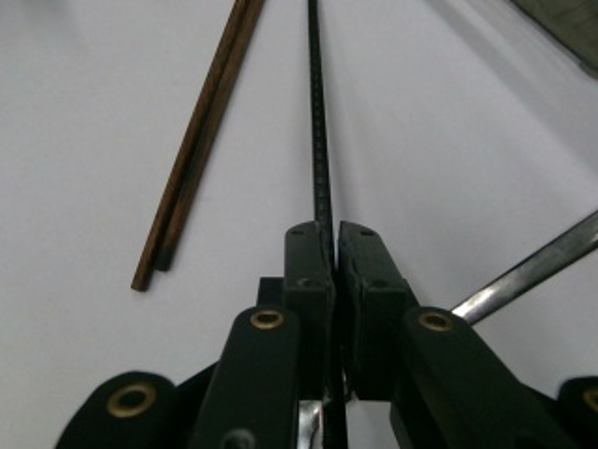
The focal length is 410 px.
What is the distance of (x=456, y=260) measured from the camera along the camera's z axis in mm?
130

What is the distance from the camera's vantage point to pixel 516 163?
0.474ft

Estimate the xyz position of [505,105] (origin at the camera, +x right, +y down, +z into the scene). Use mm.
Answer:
(79, -45, 156)

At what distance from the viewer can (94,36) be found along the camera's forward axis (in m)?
0.192

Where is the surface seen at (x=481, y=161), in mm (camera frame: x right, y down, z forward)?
(65, -22, 146)

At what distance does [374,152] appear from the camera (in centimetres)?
15.1

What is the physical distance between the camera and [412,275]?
12.9cm

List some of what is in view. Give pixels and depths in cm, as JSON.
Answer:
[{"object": "black chopstick", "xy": [318, 141], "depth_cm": 14.8}, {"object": "spoon handle", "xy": [574, 246], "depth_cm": 12.9}]

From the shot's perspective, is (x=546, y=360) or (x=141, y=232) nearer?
(x=546, y=360)

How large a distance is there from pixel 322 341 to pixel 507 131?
0.393 feet

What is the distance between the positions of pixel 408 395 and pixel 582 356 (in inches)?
3.11

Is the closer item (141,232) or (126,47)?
(141,232)

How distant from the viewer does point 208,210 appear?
0.145 metres

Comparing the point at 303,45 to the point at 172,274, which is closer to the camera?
the point at 172,274

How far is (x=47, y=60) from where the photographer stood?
0.187 meters

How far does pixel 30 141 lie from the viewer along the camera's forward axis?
0.165 meters

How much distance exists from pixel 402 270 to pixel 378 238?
0.140 feet
